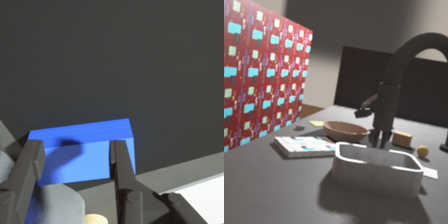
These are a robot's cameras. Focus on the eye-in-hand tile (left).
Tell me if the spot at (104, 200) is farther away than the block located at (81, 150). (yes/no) yes
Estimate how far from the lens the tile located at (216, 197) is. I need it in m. 0.216 meters
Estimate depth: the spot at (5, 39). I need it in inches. 4.9 inches
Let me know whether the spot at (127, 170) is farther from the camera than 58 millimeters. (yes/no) yes
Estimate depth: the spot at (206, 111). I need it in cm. 16.3 centimeters
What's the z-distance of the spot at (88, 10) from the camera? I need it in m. 0.119 meters
